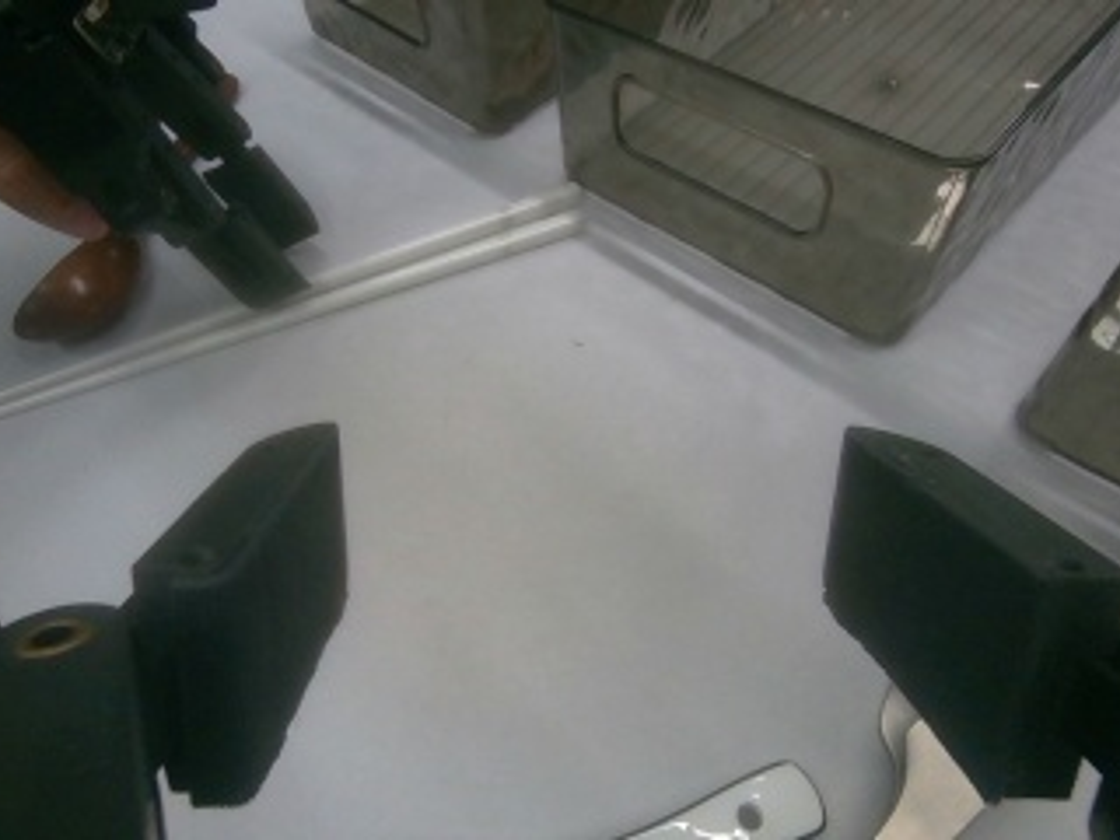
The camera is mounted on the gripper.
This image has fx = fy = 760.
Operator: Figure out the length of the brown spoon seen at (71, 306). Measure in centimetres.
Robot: 5.4 centimetres
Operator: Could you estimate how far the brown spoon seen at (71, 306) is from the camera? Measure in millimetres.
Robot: 294 millimetres
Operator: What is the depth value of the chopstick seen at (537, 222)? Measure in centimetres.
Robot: 30.9 centimetres
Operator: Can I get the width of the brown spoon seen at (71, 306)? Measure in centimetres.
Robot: 3.1 centimetres
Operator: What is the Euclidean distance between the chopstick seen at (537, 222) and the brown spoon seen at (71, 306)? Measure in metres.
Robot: 0.186 metres
